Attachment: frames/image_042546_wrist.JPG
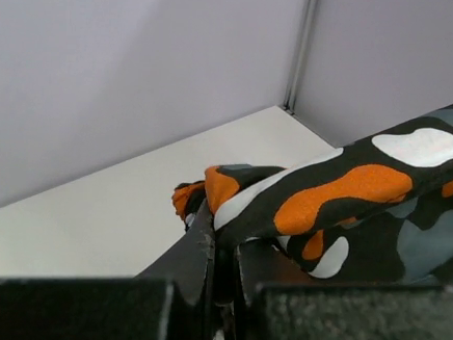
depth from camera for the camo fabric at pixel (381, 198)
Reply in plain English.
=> Maybe 11.2 cm.
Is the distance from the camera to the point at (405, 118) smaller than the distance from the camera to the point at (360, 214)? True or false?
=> False
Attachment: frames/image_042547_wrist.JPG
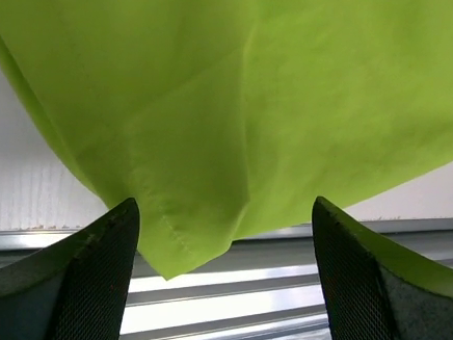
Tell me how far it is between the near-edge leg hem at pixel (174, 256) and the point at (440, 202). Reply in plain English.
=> About 20.2 cm.
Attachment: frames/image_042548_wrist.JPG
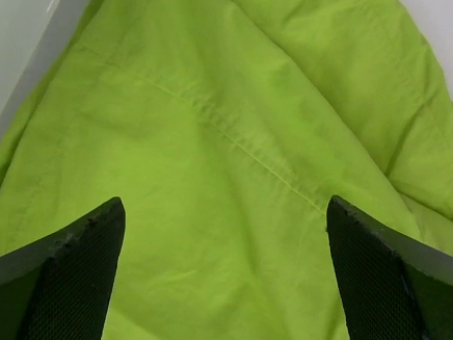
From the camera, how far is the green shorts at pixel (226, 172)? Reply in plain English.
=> 27.4 cm or so.
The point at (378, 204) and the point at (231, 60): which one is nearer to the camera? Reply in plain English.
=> That would be the point at (231, 60).
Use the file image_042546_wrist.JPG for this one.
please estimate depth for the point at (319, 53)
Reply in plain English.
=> Roughly 113.4 cm from the viewpoint.
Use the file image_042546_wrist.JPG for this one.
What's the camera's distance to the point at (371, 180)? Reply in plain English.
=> Approximately 11.2 cm.
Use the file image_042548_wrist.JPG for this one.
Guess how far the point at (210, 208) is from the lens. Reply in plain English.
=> Roughly 28.0 cm from the viewpoint.
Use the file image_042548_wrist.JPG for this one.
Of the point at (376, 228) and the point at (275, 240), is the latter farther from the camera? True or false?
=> True
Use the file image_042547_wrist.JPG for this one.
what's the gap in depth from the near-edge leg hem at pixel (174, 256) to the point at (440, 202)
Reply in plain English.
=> Depth difference is 9.9 cm.
